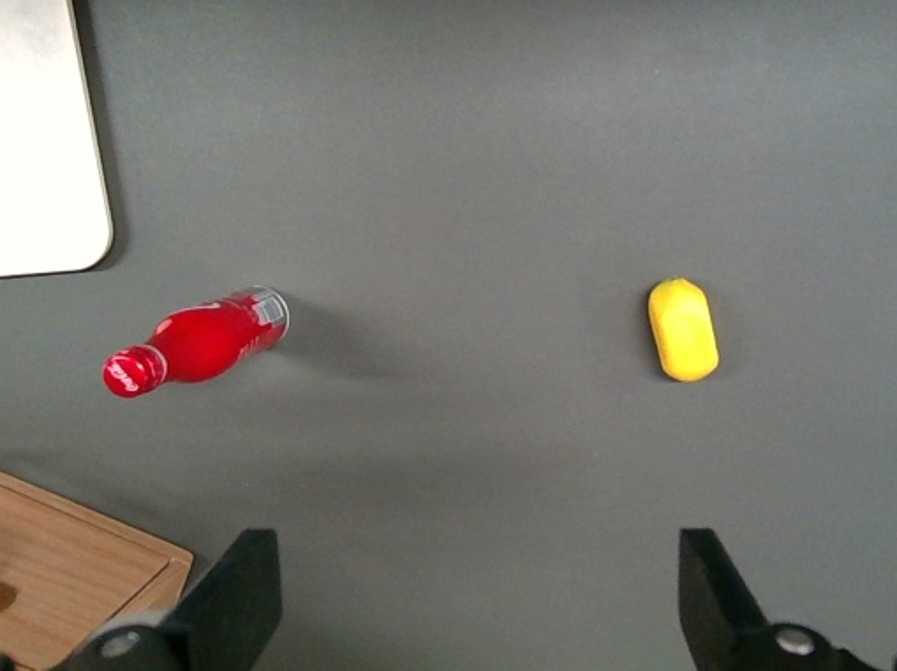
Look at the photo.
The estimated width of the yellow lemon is 4.5 centimeters.
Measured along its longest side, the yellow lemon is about 8.2 centimeters.
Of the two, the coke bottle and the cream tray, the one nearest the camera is the coke bottle.
